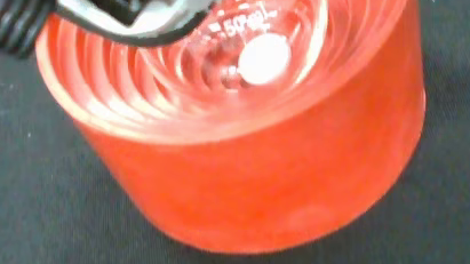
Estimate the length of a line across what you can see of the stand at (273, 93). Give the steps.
True size ≈ 9.0 cm
Endpoints: (61, 106), (423, 84)
Apparent size = √((423 − 61)² + (106 − 84)²) = 363 px
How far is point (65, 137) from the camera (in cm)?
22.4
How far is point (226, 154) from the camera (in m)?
0.148
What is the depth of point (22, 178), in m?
0.219
